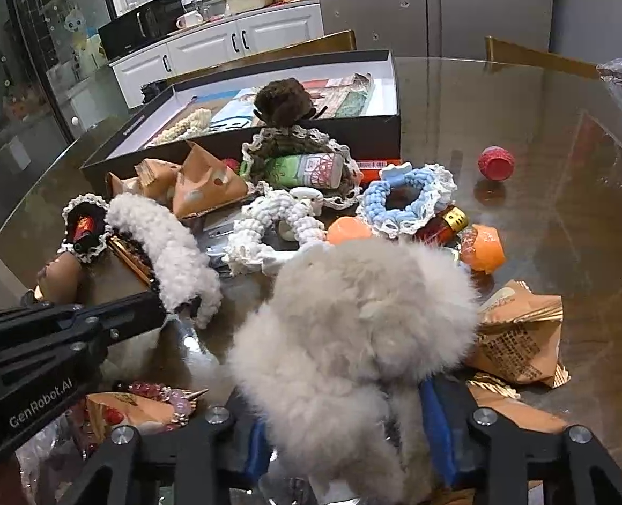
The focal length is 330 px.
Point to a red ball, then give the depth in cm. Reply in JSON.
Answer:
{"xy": [497, 163], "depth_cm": 18.9}

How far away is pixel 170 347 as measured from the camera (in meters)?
0.166

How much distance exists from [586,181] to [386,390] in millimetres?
242

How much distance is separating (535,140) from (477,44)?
107.0 cm

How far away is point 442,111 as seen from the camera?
28.9 centimetres

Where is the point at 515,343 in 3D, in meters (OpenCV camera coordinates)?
(0.075, 0.034, 0.102)

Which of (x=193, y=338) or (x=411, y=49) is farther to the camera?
(x=411, y=49)

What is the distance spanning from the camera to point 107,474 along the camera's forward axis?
54mm

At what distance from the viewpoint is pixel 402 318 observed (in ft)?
0.283

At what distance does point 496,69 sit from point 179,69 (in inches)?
68.65

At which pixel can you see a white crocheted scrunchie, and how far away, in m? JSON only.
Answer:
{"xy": [276, 227], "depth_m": 0.192}

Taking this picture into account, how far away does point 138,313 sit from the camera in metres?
0.150

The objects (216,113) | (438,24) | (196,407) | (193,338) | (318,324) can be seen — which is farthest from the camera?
(438,24)

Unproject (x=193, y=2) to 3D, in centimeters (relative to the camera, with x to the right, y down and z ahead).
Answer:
(-75.1, -147.6, 145.8)

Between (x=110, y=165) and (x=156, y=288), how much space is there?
0.580ft

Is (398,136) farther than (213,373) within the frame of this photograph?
Yes

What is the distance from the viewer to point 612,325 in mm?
117

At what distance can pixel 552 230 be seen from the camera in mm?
166

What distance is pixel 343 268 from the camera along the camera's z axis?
95 millimetres
